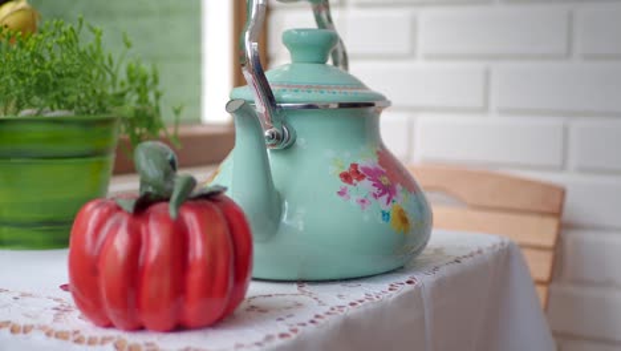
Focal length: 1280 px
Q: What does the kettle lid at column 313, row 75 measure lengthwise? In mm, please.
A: approx. 127 millimeters
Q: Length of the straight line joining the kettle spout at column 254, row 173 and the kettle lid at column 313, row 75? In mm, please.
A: approx. 112 millimeters
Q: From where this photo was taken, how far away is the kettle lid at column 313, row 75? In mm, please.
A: approx. 1049 millimeters
